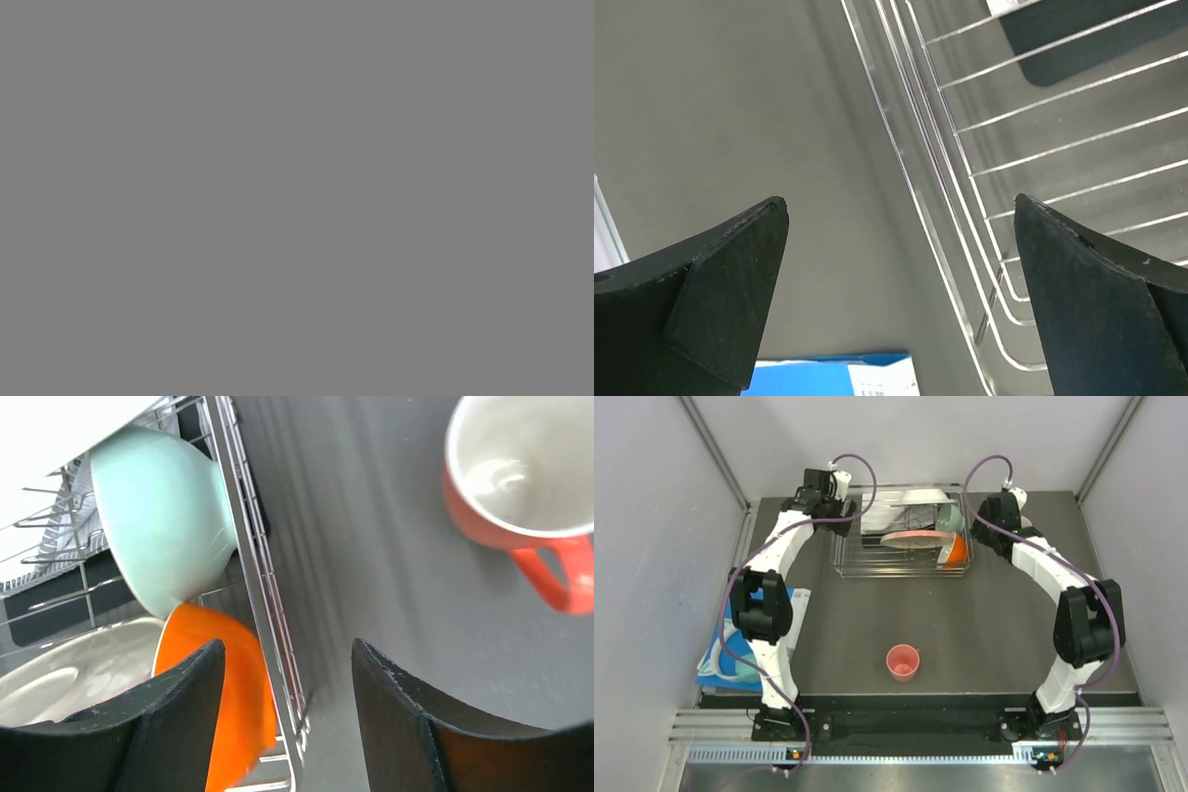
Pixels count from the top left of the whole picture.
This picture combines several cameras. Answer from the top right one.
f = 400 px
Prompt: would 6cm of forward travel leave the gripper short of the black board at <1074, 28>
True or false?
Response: True

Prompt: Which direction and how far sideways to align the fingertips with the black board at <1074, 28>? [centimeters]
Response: 11.1 right

